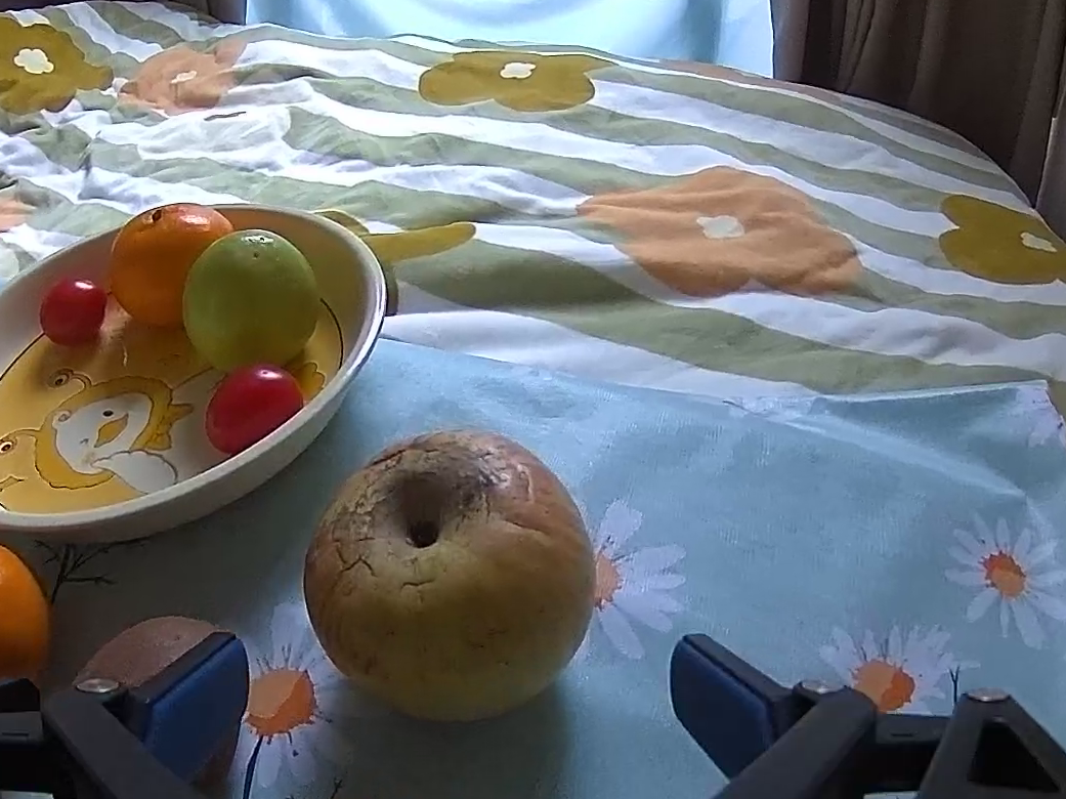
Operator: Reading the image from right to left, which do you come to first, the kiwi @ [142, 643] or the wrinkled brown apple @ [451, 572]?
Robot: the wrinkled brown apple
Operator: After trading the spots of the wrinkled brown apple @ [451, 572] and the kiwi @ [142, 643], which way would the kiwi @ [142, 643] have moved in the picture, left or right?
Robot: right
